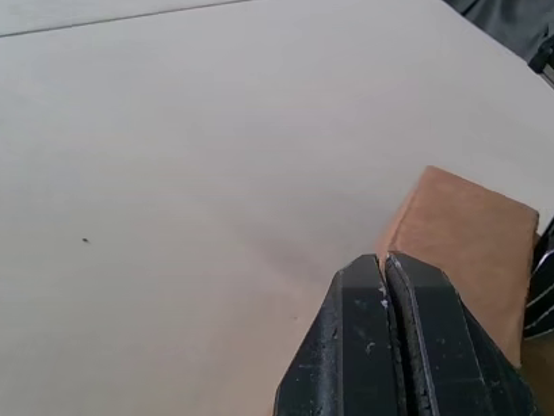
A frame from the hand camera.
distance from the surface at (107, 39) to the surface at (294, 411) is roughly 8.5 inches
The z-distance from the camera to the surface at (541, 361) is 4.2 inches.
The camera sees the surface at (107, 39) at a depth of 9.4 inches.
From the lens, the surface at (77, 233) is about 6.2 inches away.
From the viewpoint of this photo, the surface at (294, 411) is 2.4 inches away.
